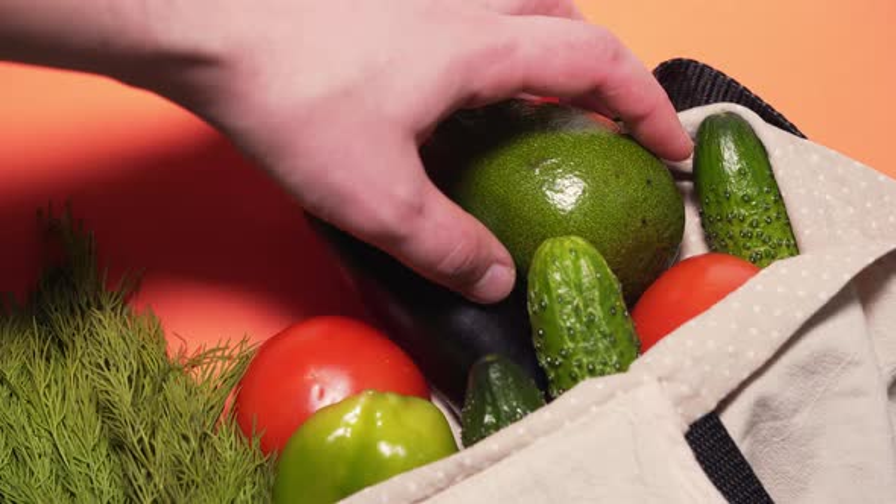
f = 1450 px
The length of the red tomato at column 318, row 375 is what?
64mm

depth from camera for the red tomato at column 318, row 375
531mm

How far from the camera would you say the eggplant at column 436, row 318 is?
532mm

